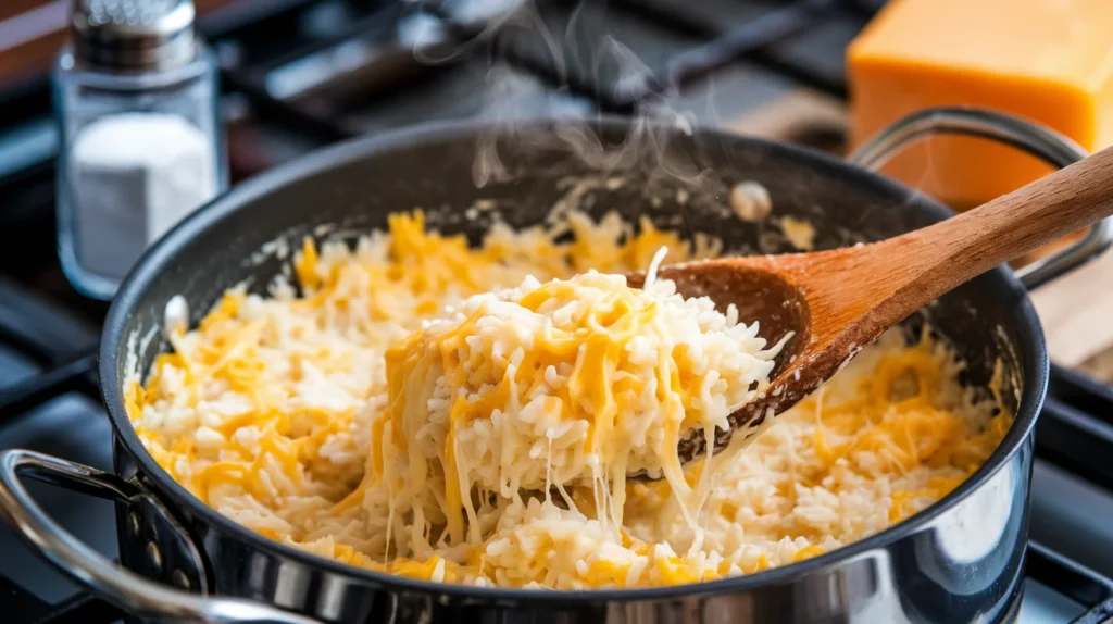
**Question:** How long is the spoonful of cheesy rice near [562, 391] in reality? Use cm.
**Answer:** 10.5 cm

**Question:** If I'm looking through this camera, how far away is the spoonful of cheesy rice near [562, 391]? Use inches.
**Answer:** 20.1 in

